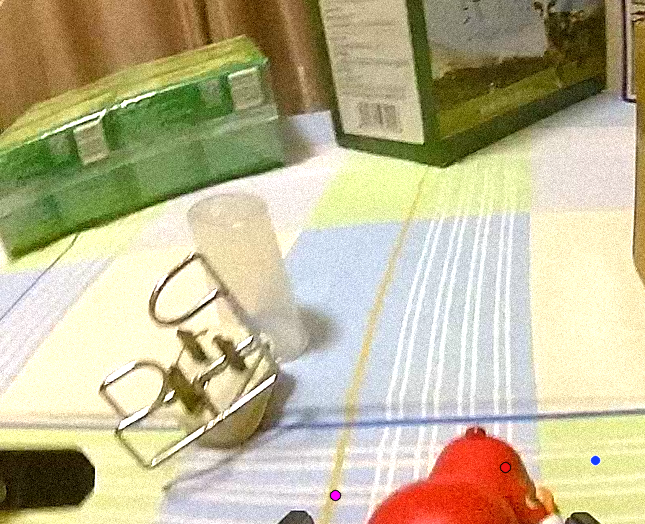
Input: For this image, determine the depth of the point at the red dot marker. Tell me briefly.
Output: Roughly 13.9cm from the viewpoint.
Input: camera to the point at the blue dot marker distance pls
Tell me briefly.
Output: About 19.3cm.
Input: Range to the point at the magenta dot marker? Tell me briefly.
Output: 20.9cm from the camera.
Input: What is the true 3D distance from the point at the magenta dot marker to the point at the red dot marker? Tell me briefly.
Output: About 8.8cm apart.
